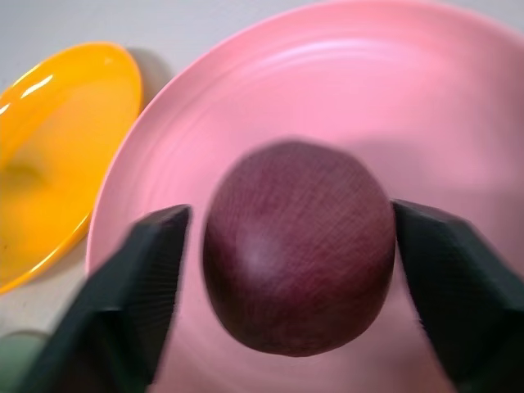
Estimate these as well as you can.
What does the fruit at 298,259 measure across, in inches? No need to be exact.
Maybe 2 inches.
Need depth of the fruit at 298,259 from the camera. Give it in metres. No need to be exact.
The camera is 0.07 metres from the fruit at 298,259.
